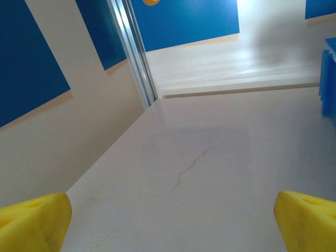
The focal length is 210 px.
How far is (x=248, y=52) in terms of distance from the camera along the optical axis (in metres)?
0.479

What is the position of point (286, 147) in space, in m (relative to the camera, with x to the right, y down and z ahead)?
(0.171, 0.032, 0.295)

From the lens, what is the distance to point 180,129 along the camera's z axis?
0.422m

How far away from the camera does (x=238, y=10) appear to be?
0.445 m

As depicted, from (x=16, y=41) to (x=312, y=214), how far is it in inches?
16.29

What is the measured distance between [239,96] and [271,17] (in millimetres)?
175

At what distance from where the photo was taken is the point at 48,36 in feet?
1.200

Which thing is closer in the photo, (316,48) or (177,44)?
(316,48)

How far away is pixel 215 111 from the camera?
45.0cm

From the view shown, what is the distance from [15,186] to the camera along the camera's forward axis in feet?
1.046

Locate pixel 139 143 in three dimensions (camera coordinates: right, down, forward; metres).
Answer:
(-0.058, 0.036, 0.417)

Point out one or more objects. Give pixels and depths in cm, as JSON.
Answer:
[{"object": "corner post", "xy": [132, 58], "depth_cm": 56.8}]

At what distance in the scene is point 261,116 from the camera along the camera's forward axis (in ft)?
1.256

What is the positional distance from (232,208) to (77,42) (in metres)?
0.417

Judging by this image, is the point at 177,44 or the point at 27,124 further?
the point at 177,44

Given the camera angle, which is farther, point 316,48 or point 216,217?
point 316,48

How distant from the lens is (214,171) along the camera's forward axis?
0.293 meters

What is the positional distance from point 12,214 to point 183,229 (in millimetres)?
191
